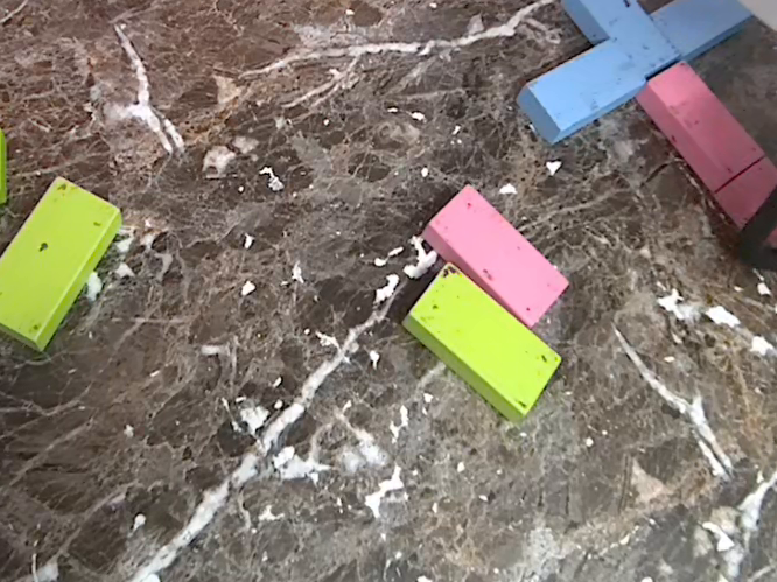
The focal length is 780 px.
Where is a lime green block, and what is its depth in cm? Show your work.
Pixel: (485, 345)
Endpoints: (425, 293), (541, 394)
Size in the image = √((541 − 425)² + (394 − 293)²) = 154 px
Real size ≈ 6.1 cm
Distance from the camera = focal length × real size / size in the image = 780 × 6.1 / 154 = 30.9 cm
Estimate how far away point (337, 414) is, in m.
0.319
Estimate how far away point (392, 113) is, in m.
0.385
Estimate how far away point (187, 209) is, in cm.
34.7
